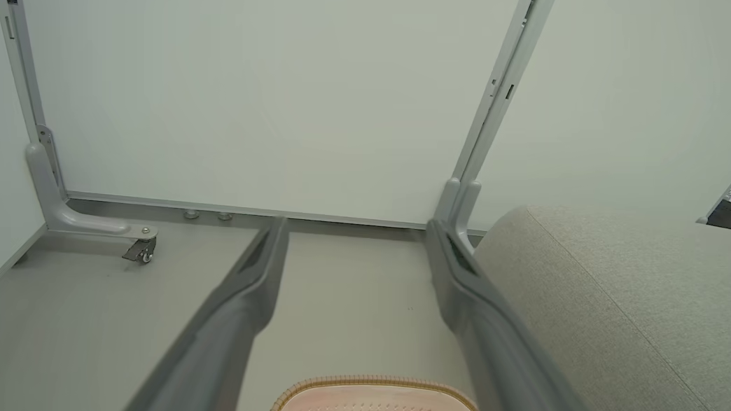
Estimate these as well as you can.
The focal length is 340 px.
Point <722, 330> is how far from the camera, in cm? Its depth is about 40.5 cm.
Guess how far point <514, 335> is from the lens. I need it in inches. Depth: 2.7 in.
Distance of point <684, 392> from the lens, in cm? Around 35.5 cm.
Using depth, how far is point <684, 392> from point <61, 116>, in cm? The distance is about 110.0 cm.
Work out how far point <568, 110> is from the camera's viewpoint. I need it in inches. Estimated at 35.4 in.
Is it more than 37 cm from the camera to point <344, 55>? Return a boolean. true
